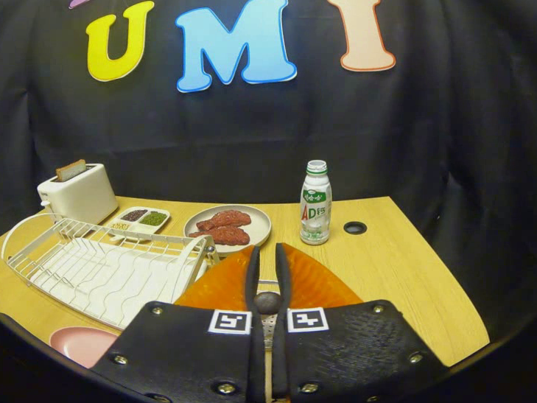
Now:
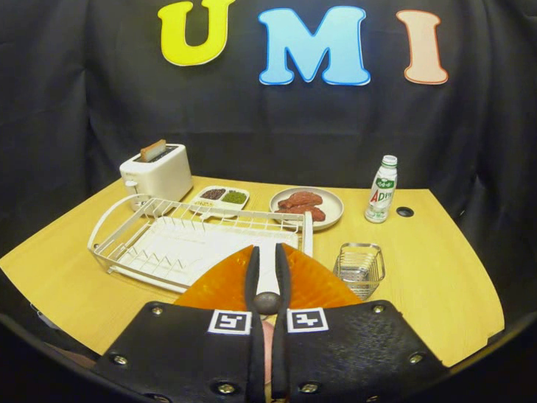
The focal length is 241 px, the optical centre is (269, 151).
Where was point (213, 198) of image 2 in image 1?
[132, 220]
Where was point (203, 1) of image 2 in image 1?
[125, 12]
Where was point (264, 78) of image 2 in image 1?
[181, 85]
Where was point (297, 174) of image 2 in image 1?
[226, 191]
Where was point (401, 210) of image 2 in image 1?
[351, 226]
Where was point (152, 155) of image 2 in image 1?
[68, 175]
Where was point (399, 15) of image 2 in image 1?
out of view
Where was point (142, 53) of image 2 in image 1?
[72, 71]
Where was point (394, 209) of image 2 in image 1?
[340, 226]
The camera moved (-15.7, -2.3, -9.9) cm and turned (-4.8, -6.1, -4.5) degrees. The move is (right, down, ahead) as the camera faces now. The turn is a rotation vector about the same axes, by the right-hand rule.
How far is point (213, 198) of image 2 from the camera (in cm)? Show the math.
Same point in image 1: (132, 220)
Lens distortion: too large to triangulate
Depth ≈ 71.6 cm
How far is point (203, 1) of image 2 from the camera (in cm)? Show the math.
Same point in image 1: (125, 12)
Lens distortion: too large to triangulate
Depth ≈ 70.5 cm
